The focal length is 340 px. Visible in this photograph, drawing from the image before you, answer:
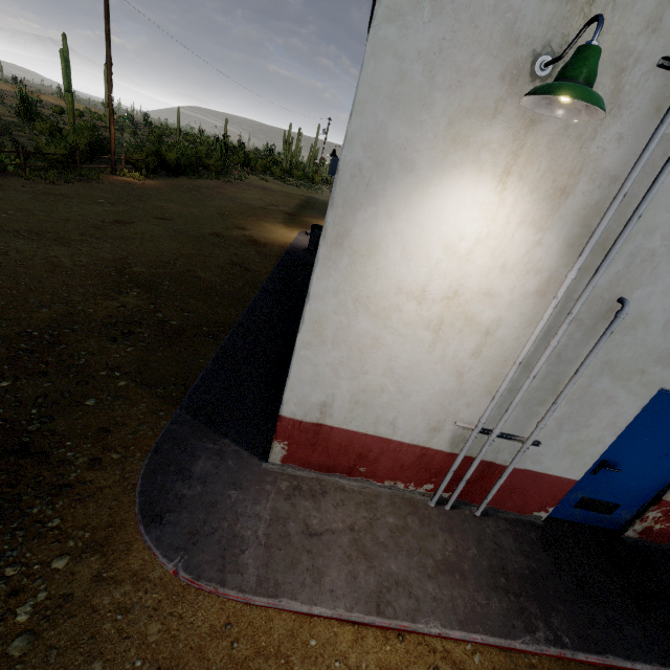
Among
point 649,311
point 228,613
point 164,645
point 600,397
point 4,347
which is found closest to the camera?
point 164,645

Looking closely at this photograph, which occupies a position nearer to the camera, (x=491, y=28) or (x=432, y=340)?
(x=491, y=28)

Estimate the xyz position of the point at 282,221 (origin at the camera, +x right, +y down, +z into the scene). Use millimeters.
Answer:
(-2572, -5526, 16297)

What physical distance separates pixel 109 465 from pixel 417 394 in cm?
330

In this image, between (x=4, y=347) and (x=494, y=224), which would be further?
(x=4, y=347)

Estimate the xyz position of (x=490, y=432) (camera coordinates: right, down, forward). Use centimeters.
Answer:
(168, 106, 362)

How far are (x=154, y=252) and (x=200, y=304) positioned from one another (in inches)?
117

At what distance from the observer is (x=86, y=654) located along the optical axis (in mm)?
2307

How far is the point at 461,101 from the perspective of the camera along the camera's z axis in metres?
2.32

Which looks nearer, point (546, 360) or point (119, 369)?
point (546, 360)

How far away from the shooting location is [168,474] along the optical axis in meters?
3.57

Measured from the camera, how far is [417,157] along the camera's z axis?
8.15ft

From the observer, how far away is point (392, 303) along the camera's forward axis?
9.92ft

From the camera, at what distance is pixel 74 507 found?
308cm

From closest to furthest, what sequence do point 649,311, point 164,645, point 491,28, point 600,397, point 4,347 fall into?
1. point 491,28
2. point 164,645
3. point 649,311
4. point 600,397
5. point 4,347

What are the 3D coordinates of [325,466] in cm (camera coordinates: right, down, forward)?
(-12, 157, 402)

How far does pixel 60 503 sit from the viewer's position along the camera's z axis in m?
3.09

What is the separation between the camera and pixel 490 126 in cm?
238

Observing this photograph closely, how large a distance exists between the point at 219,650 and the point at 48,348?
452 cm

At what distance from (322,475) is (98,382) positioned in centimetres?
322

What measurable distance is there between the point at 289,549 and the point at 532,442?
8.94 ft

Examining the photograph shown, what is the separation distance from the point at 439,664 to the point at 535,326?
3017 millimetres

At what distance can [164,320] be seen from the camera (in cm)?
617
